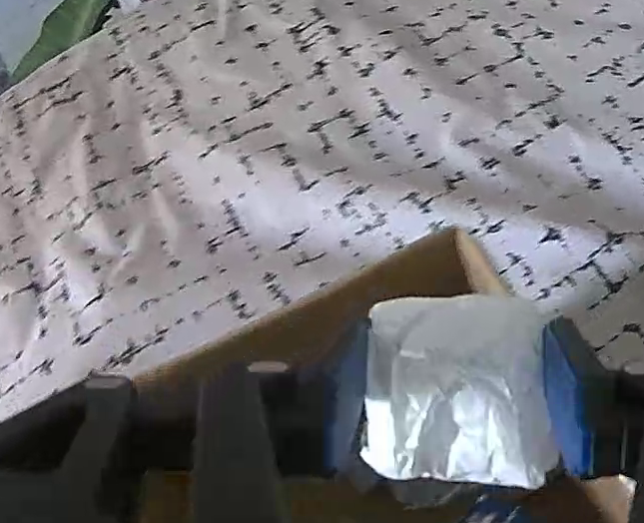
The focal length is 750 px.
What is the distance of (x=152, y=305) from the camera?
0.390m

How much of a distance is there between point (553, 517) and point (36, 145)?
1.274ft

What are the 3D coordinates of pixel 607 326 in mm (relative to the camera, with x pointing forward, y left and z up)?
(326, -130, -33)

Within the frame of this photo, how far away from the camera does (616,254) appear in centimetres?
33.7

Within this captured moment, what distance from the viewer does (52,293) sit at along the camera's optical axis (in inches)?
16.47

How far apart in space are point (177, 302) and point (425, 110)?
175 millimetres

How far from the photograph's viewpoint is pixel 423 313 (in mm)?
156

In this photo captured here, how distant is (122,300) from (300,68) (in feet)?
0.596

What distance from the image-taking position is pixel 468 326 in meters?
0.150

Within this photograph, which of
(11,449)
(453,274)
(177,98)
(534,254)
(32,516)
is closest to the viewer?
(32,516)

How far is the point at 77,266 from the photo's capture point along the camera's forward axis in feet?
1.375

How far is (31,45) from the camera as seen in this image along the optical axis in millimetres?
1288

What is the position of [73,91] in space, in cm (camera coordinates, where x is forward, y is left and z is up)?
(48.8, 17.6, 11.2)

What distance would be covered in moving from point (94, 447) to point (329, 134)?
35.5 cm

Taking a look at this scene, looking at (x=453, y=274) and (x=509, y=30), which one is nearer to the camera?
(x=453, y=274)

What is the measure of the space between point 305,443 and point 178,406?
0.019m

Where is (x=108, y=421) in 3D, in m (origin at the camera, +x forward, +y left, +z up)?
(0.093, 0.028, -0.021)

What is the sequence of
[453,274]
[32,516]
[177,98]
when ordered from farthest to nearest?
[177,98] > [453,274] > [32,516]

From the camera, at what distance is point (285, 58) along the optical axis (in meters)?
0.462

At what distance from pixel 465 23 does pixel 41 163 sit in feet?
0.957

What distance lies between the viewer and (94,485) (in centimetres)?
7.7

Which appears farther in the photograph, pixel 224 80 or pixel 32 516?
pixel 224 80

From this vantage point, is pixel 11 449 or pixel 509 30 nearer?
pixel 11 449
